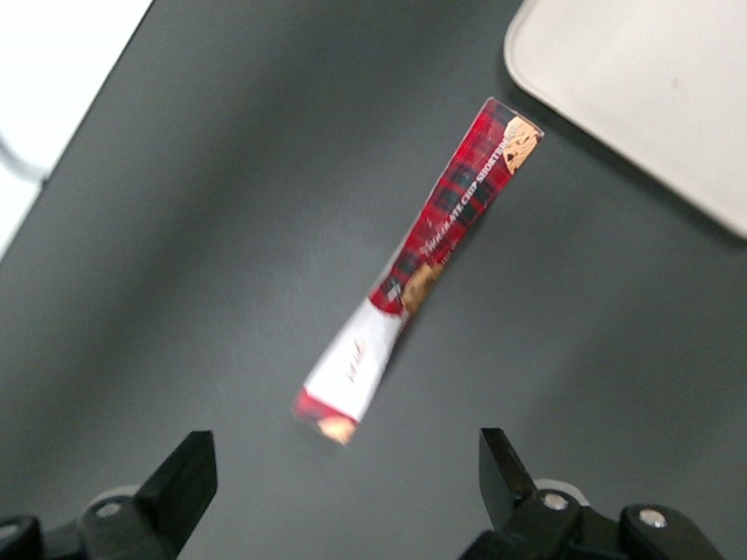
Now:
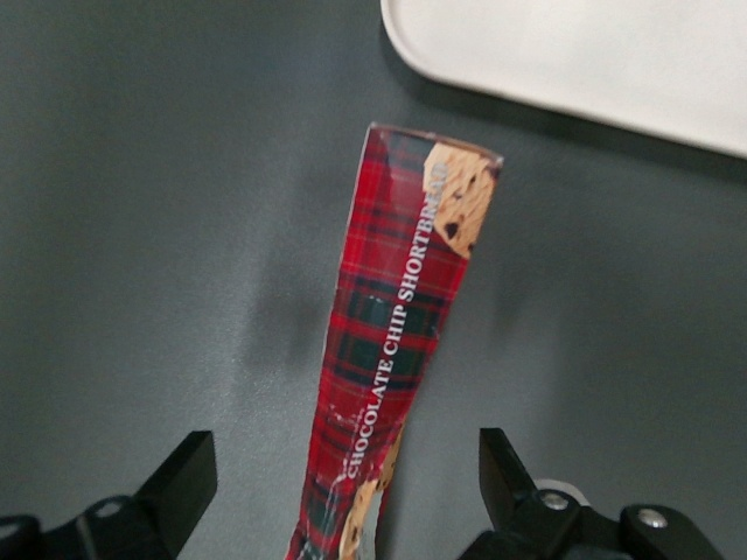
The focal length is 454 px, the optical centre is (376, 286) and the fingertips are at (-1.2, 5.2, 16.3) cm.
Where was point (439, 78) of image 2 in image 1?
[524, 88]
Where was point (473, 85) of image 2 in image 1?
[542, 99]
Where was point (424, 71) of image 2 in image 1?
[516, 81]
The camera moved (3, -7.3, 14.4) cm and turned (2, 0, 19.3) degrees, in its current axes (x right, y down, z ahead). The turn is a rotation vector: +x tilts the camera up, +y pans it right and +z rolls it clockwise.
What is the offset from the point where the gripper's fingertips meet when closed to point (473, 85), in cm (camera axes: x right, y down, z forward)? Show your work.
In image 1: (542, 99)
Lens distortion: small, but the parallax is too slight for a reliable depth
Depth by eye: about 19.8 cm
Right of the camera = (x - centre x) * depth / focal length = (473 - 376) * 19.8 / 454 = 4.2 cm
Down from the camera = (y - centre y) * depth / focal length = (85 - 286) * 19.8 / 454 = -8.8 cm
Offset = (right, down, depth) - fingertips = (4.2, -8.8, 19.8) - (-1.2, 5.2, 16.3) = (5.4, -14.0, 3.5) cm
Between the fingers? no
